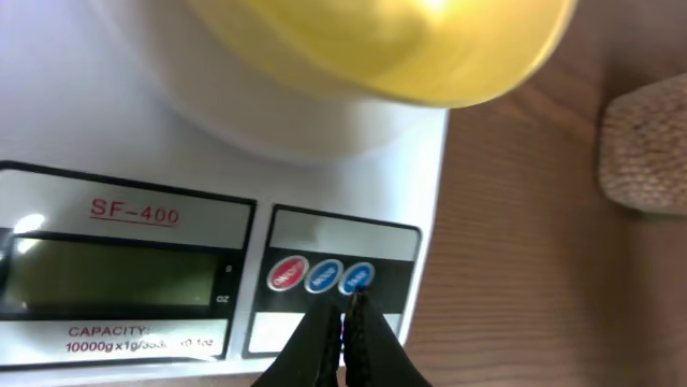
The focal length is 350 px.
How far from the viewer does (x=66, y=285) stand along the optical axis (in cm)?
9.4

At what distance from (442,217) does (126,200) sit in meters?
0.143

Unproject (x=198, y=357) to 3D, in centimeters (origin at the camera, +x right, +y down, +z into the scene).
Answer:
(-4.8, 5.3, 11.3)

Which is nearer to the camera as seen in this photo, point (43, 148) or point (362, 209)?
point (43, 148)

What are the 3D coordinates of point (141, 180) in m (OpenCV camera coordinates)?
(-0.059, -0.004, 0.099)

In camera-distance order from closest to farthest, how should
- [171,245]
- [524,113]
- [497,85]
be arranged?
[497,85] < [171,245] < [524,113]

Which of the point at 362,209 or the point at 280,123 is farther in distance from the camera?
the point at 362,209

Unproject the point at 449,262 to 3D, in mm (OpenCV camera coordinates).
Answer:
(55, 37, 186)

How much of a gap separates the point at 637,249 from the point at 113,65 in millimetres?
374

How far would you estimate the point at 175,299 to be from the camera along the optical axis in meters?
0.107

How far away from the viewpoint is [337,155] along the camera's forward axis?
125 mm

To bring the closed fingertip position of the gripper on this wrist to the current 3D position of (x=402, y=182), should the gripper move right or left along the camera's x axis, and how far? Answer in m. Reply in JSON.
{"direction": "right", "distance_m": 0.024}

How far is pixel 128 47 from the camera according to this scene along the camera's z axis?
92mm

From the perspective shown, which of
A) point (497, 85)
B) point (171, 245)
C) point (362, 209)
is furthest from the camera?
point (362, 209)

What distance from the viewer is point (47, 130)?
0.088 metres

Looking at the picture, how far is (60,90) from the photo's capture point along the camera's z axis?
0.291 feet

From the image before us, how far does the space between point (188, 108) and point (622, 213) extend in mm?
324

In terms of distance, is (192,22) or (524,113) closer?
(192,22)

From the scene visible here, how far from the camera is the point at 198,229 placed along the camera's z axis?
10.7 cm

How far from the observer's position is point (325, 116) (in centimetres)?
11.4

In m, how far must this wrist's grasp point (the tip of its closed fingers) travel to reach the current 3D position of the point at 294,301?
0.036

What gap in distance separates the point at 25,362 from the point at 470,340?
190mm

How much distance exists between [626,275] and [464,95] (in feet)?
0.978

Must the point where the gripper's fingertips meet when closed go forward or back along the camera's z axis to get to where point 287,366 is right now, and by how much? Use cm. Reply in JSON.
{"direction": "back", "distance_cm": 3.5}

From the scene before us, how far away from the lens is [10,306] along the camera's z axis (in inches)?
3.51

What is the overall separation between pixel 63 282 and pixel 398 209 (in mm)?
111

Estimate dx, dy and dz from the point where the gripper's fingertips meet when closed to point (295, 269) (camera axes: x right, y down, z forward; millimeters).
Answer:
(-17, -7, 29)
